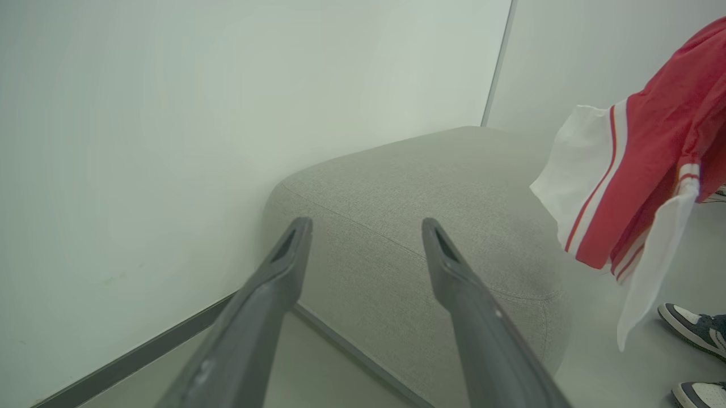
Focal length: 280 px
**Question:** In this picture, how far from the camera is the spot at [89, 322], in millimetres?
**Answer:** From where the picture was taken, the spot at [89, 322] is about 429 mm away.

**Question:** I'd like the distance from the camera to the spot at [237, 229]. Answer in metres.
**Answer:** Along the camera's viewing axis, the spot at [237, 229] is 0.602 m out.

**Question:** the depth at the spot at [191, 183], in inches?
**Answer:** The distance between the lens and the spot at [191, 183] is 19.2 in.

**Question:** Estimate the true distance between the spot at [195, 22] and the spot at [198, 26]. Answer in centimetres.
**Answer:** Measured point to point, the spot at [195, 22] and the spot at [198, 26] are 0.5 cm apart.

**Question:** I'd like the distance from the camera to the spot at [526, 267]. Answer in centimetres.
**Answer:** The spot at [526, 267] sits 36.7 cm from the camera.

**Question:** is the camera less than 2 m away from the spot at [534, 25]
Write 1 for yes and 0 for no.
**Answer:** 1

